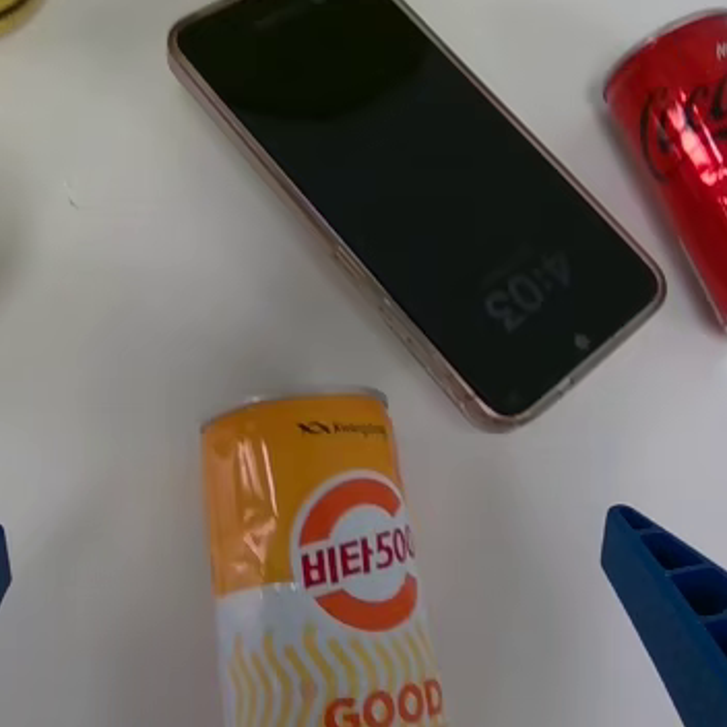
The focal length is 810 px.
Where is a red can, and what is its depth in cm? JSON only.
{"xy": [715, 166], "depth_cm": 26.3}
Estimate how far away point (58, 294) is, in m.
0.255
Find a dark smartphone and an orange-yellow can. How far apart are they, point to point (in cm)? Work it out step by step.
Dark smartphone: pixel (409, 182), depth ≈ 24.4 cm
Orange-yellow can: pixel (335, 655), depth ≈ 17.6 cm
Difference in the image plane ≈ 11.6 cm
Depth difference = 24.4 - 17.6 = 6.8 cm
Distance = √(difference in the image plane² + depth difference²) = √(11.6² + 6.8²) = 13.4 cm
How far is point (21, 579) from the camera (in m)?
0.222
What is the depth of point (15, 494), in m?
0.230
